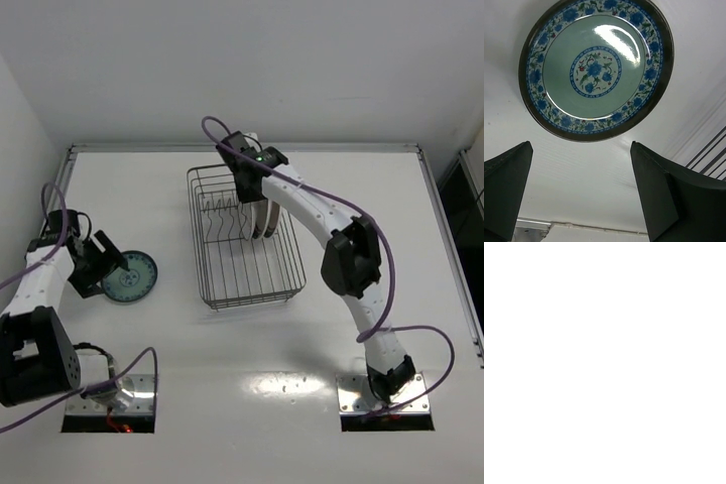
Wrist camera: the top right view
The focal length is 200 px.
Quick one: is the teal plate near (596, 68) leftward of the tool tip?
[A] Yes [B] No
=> [B] No
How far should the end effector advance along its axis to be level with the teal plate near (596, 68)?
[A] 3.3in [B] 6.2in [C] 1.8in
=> [A] 3.3in
